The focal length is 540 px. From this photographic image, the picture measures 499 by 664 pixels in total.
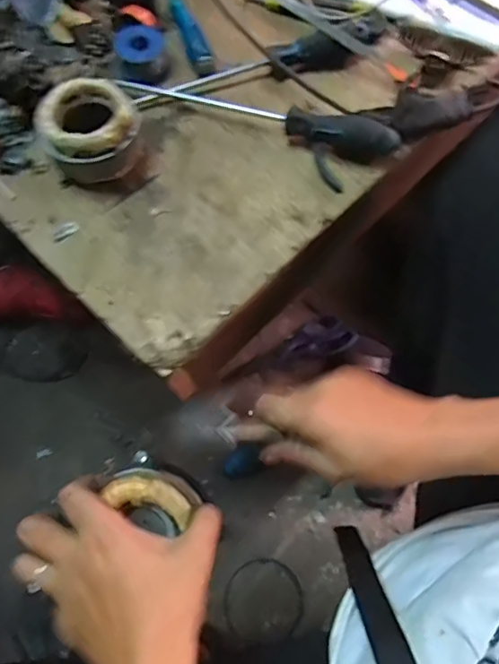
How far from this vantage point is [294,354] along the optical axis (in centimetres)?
81.0

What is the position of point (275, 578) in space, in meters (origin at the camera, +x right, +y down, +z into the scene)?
(0.034, 0.317, 0.705)

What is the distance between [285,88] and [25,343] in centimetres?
53.2

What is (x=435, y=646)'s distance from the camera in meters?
0.31

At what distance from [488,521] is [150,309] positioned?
32.6cm

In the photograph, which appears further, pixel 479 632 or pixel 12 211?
pixel 12 211

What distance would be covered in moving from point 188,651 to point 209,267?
1.002 ft

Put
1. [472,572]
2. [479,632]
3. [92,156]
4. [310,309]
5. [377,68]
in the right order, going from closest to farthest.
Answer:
[479,632]
[472,572]
[92,156]
[377,68]
[310,309]

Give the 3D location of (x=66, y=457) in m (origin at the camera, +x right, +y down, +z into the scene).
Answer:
(-0.257, 0.177, 0.772)

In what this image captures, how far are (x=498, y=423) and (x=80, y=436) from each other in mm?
604

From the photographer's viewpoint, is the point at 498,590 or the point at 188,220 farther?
the point at 188,220

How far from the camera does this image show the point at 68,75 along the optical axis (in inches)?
22.80

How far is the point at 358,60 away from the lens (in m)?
0.56

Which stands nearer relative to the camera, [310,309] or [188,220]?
[188,220]

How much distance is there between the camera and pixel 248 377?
80.6 cm

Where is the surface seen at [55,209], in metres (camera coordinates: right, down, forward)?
(-0.189, -0.120, 0.525)

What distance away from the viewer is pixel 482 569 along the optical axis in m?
0.33

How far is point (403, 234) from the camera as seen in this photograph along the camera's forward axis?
2.486ft

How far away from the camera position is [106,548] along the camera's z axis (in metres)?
0.33

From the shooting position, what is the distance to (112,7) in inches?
22.48

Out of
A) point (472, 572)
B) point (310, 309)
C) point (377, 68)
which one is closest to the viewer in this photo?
point (472, 572)

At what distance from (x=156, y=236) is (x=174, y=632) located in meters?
0.33

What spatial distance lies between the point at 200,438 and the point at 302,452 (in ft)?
1.41
